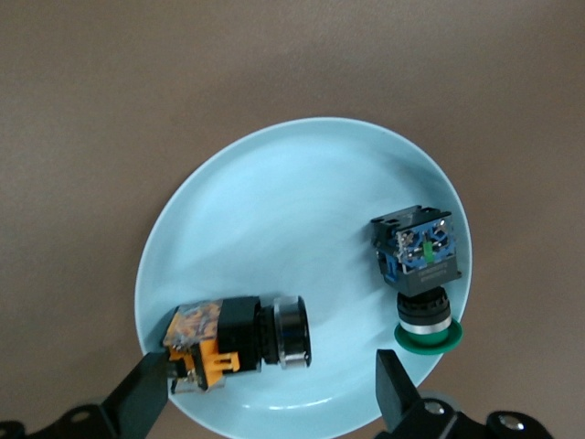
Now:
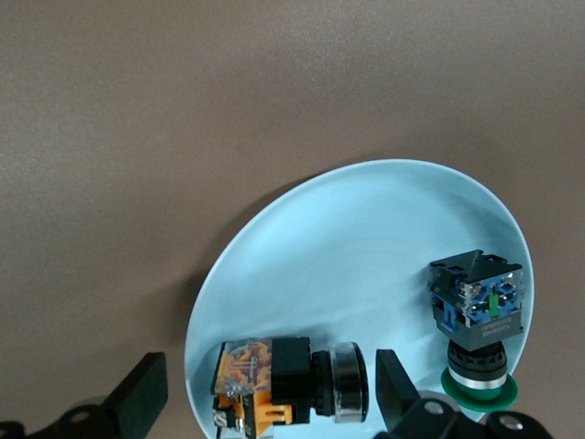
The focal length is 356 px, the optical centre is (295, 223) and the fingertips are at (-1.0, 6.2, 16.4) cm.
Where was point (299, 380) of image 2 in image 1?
[244, 330]
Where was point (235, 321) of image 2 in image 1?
[187, 285]
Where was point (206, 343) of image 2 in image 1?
[160, 305]
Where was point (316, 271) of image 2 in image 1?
[260, 233]
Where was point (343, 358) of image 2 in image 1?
[285, 309]
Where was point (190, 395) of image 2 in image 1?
[145, 352]
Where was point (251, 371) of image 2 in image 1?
[201, 326]
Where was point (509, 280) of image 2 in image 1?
[441, 227]
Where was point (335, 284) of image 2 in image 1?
[280, 245]
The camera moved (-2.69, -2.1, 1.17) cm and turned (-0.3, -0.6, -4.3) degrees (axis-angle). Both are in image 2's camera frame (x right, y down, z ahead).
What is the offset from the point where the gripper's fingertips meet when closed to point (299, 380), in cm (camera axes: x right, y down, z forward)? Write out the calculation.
Same point in image 1: (244, 330)
Lens distortion: small
Corrected for the turn = (244, 330) rotated by (0.3, 0.6, 4.3) degrees = (240, 324)
Disparity in x = 240 - 299 = -59 px
Pixels from centre = 240 - 295 = -55 px
Depth = (focal length * move right - pixels from centre * move ahead) / disparity = (356 * (-2.69) - (-55) * 1.17) / (-59) = (-957.64 - (-64.35)) / (-59) = -893.29 / (-59) = 15.1 cm
Right of the camera = (x - centre x) * depth / focal length = (299 - 295) * 15.1 / 356 = 0.2 cm
Down from the camera = (y - centre y) * depth / focal length = (380 - 223) * 15.1 / 356 = 6.7 cm
From the fingertips = (right, down, depth) - fingertips = (0.2, 6.7, 15.1) - (-1.0, 6.2, 16.4) = (1.2, 0.5, -1.3) cm
If I closed now, would that point be between the fingertips? yes
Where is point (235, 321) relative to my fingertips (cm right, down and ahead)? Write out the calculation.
Same point in image 1: (187, 285)
Lens distortion: small
Corrected for the turn = (187, 285) rotated by (0.3, 0.6, 4.3) degrees = (187, 275)
Disparity in x = 187 - 235 = -48 px
Pixels from centre = 187 - 295 = -108 px
Depth = (focal length * move right - pixels from centre * move ahead) / disparity = (356 * (-2.69) - (-108) * 1.17) / (-48) = (-957.64 - (-126.36)) / (-48) = -831.28 / (-48) = 17.3 cm
Right of the camera = (x - centre x) * depth / focal length = (235 - 295) * 17.3 / 356 = -2.9 cm
Down from the camera = (y - centre y) * depth / focal length = (321 - 223) * 17.3 / 356 = 4.8 cm
From the fingertips = (right, down, depth) - fingertips = (-2.9, 4.8, 17.3) - (-1.0, 6.2, 16.4) = (-1.9, -1.4, 0.9) cm
If I closed now, would that point be between the fingertips? maybe
